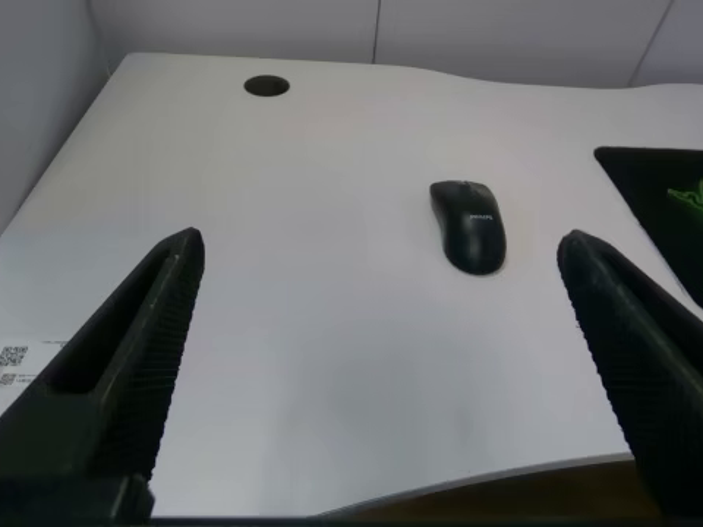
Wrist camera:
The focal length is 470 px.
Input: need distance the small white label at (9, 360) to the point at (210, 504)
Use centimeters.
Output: I'd say 18 cm.
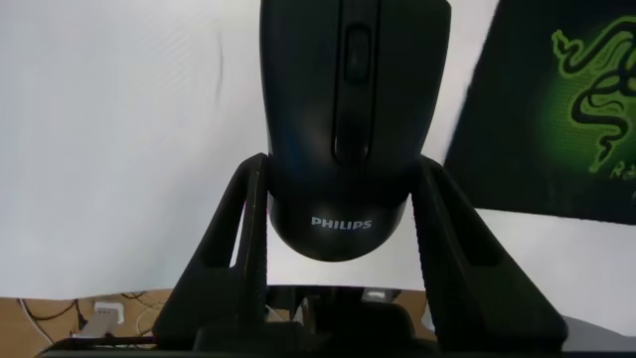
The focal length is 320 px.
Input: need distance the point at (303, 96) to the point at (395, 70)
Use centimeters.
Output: I'd say 3 cm.
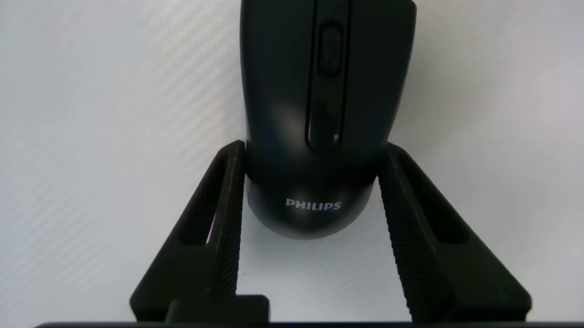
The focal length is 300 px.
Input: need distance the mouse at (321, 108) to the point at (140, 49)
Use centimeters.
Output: I'd say 8 cm.
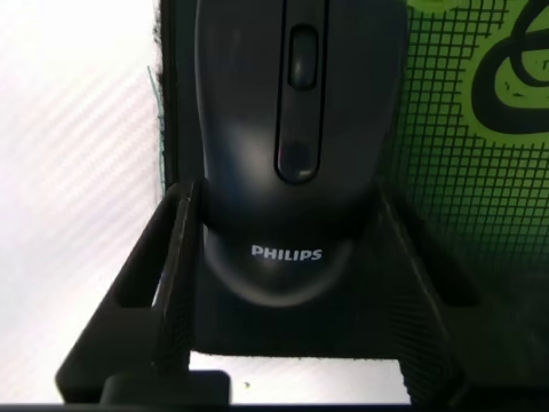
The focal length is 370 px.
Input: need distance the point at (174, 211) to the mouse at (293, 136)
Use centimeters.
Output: I'd say 4 cm.
